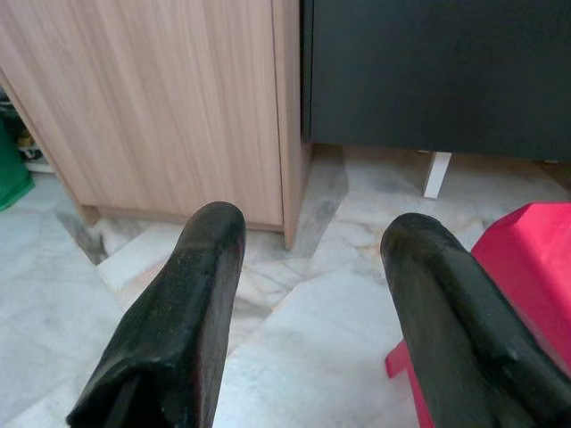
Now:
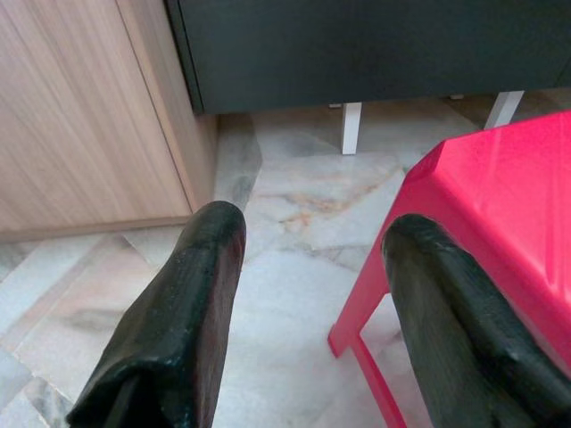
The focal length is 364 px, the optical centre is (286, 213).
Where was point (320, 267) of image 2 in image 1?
[387, 294]
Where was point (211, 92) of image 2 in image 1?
[320, 124]
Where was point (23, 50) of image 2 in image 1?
[197, 77]
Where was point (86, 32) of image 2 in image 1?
[245, 69]
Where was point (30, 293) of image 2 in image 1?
[141, 263]
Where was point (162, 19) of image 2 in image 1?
[297, 62]
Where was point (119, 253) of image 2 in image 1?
hidden
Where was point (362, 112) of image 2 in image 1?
[451, 162]
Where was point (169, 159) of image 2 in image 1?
[277, 174]
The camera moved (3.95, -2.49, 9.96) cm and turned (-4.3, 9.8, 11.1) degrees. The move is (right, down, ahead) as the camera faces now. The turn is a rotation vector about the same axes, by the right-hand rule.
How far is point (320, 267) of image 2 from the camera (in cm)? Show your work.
Same point in image 1: (387, 294)
Lens distortion: small
With the camera's turn undone = (387, 294) rotated by (4.3, -9.8, -11.1) degrees = (332, 250)
Disparity in y = 250 - 267 = -17 px
Pixels from centre = 250 - 213 = 37 px
Depth = (focal length · move down - pixels from centre · move ahead) / disparity = (364 · (-2.49) - 37 · 9.96) / (-17) = (-906.36 - 368.52) / (-17) = -1274.88 / (-17) = 75.0 cm
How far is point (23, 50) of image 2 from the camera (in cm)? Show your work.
Same point in image 1: (197, 77)
Lens distortion: small
With the camera's turn undone = (197, 77) rotated by (4.3, -9.8, -11.1) degrees = (93, 63)
Disparity in x = 93 - 23 = 70 px
Pixels from centre = 93 - 286 = -193 px
Depth = (focal length · move right - pixels from centre · move ahead) / disparity = (364 · 3.95 - (-193) · 9.96) / 70 = (1437.8 - (-1922.28)) / 70 = 3360.08 / 70 = 48.0 cm
